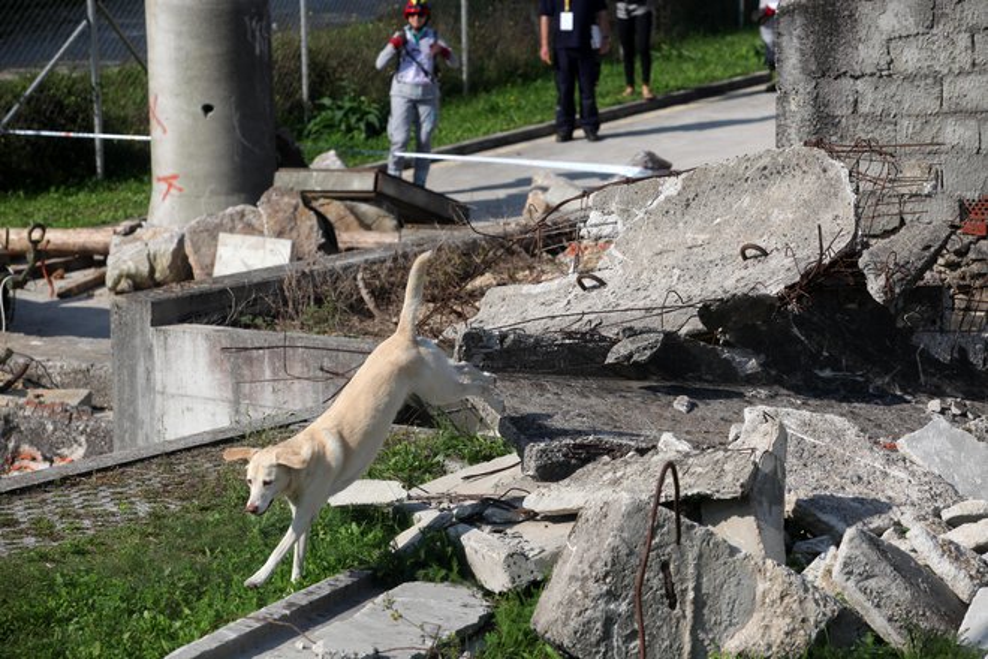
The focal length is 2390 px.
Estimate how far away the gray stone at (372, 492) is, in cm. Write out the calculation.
Edge pixels: (329, 499), (407, 497)
Actual size: about 32.6 cm
Size in pixels = sqrt((407 - 329)^2 + (499 - 497)^2) = 78 px
Depth = focal length * actual size / size in pixels = 2390 * 32.6 / 78 = 998.9 cm
